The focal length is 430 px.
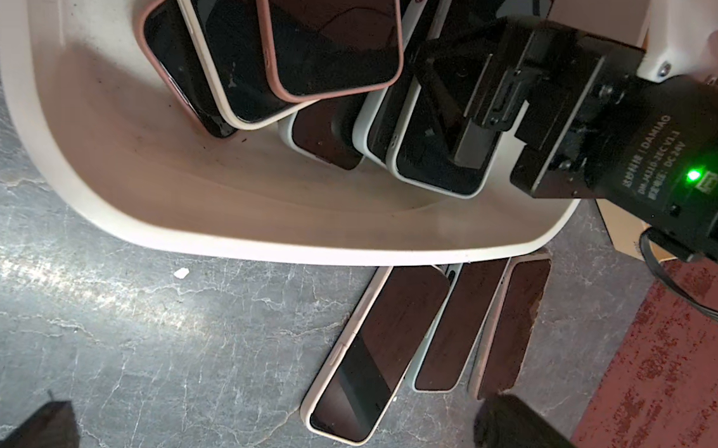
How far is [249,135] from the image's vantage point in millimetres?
230

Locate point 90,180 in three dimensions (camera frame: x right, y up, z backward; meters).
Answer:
(-0.083, 0.012, -0.118)

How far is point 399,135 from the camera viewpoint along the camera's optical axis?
26.6 cm

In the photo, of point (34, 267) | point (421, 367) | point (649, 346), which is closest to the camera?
point (34, 267)

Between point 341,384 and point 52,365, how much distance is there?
20.1cm

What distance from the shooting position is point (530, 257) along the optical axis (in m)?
0.47

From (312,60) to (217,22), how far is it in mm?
46

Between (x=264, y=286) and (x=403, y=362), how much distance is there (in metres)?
0.15

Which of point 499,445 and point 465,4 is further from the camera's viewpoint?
point 465,4

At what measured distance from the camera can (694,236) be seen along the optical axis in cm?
18.9

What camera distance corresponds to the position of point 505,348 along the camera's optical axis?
0.49 metres

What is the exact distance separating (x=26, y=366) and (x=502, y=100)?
0.863ft

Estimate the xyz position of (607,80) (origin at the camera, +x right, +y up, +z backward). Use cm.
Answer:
(10.0, 5.7, -19.4)

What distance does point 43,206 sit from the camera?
0.588 ft

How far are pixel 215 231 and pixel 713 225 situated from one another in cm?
18.3

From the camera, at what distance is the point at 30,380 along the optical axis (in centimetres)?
20.3

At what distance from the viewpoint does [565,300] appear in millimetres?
572

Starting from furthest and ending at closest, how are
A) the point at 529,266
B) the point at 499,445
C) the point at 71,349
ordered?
1. the point at 529,266
2. the point at 71,349
3. the point at 499,445

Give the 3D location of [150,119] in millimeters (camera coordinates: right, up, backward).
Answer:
(-103, 48, -191)

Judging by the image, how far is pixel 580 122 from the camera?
200mm

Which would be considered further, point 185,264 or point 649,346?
point 649,346

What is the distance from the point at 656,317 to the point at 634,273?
5.75 inches

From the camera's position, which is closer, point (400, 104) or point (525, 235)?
point (400, 104)
